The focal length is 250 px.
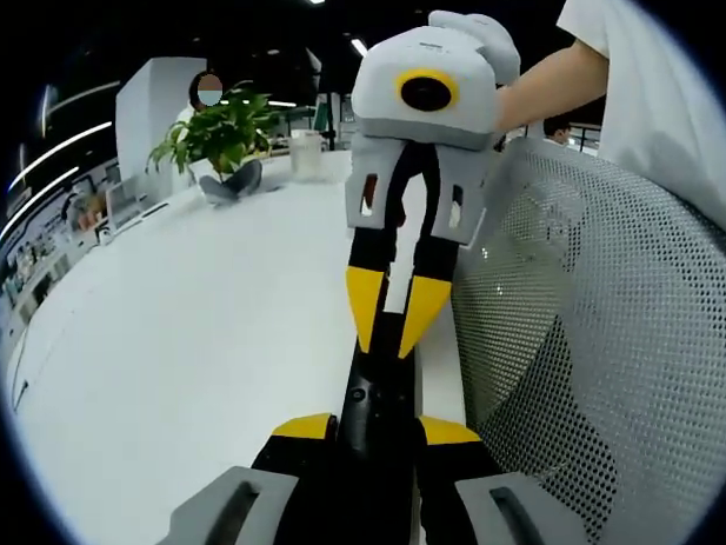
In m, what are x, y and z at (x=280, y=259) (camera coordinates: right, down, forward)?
(-0.095, -0.016, 0.276)

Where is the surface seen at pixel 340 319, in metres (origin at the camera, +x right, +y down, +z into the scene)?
(-0.018, 0.037, 0.191)

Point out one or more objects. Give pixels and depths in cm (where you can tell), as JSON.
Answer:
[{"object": "black remote control", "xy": [378, 403], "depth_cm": 10.3}, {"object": "white shirt", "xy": [650, 95]}, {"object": "large white table", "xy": [190, 341], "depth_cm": 17.1}, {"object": "white cup", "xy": [307, 150], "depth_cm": 54.2}, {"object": "green plant", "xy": [225, 131], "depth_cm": 47.7}]

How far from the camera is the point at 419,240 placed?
0.127m

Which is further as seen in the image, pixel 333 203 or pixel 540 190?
pixel 333 203

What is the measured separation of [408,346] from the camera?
12.2cm

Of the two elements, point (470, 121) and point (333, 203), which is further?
point (333, 203)

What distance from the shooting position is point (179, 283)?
0.249 metres

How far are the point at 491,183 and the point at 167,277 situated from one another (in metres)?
0.418

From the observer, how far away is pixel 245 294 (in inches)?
8.78

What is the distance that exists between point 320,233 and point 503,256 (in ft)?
0.750

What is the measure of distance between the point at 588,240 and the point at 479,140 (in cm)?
10.3

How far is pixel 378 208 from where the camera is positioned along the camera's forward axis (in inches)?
5.05

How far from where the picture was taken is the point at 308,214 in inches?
15.79

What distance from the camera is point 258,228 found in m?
0.365

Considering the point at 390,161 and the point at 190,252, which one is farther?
the point at 190,252

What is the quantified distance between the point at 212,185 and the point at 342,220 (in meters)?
0.353

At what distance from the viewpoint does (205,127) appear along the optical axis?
45.7 cm
